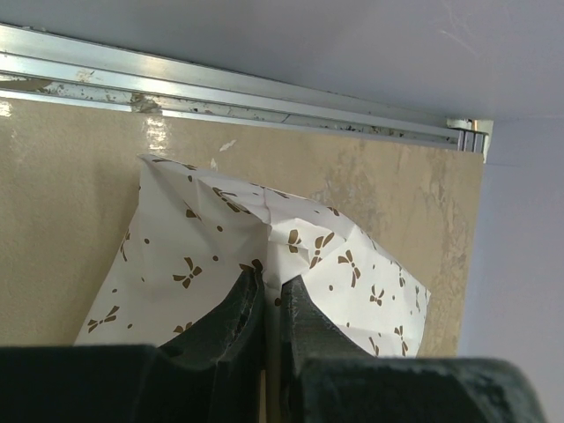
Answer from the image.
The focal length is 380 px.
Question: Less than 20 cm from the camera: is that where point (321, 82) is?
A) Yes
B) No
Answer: B

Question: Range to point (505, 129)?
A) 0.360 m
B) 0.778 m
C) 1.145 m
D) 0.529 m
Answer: D

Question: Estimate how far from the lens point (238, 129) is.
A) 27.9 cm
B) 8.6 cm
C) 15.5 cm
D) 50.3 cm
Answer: A

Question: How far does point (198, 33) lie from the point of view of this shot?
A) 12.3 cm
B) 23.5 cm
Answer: B

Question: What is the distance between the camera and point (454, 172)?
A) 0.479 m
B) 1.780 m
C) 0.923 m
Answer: A

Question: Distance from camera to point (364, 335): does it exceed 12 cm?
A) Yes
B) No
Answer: A

